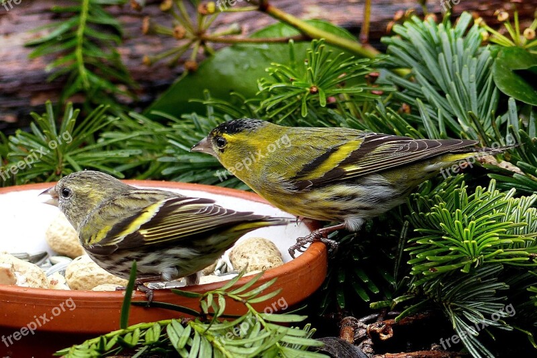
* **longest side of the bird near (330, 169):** 12.3cm
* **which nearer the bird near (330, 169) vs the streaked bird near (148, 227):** the streaked bird
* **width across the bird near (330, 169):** 4.6cm
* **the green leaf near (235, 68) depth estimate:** 48.5cm
